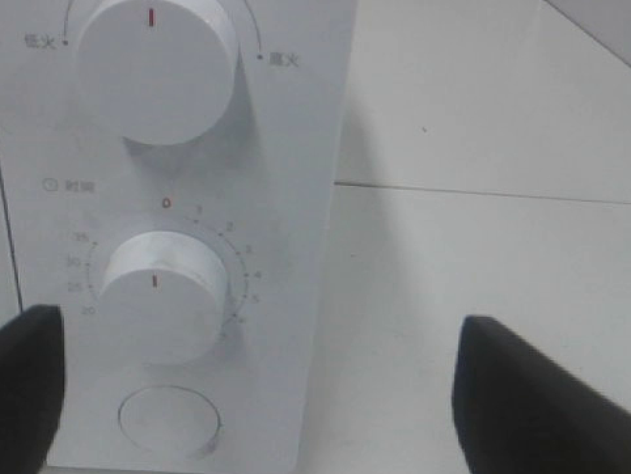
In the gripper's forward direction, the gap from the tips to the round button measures 8.8cm.
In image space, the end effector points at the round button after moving down.
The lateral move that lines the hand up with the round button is 3.3cm to the left.
